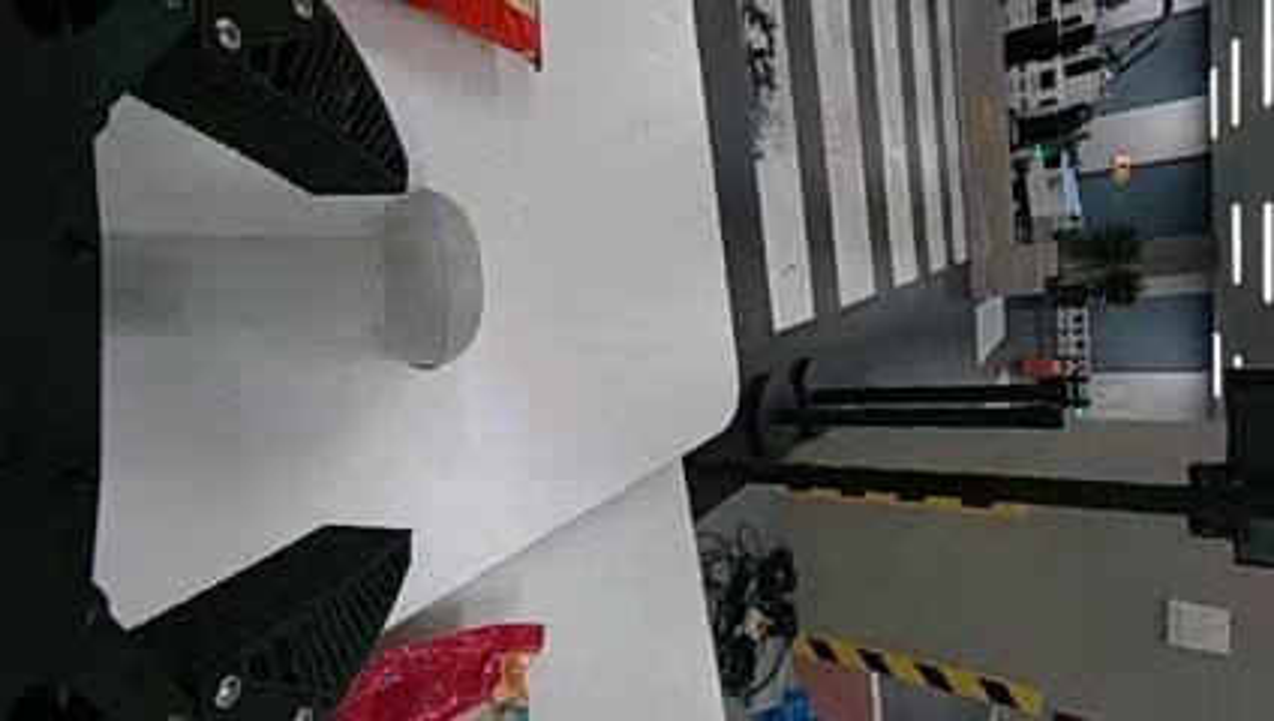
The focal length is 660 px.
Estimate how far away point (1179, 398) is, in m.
11.471
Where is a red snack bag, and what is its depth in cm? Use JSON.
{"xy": [515, 31], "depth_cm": 30.5}
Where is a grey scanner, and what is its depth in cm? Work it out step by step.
Position in the image: (431, 256)
Edge pixels: (432, 193), (432, 368)
Size in pixels = 368 - 193 = 175 px
Actual size: about 6.5 cm
Distance = focal length * actual size / size in pixels = 660 * 6.5 / 175 = 24.5 cm
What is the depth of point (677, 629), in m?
0.532
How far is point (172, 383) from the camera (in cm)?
21.8
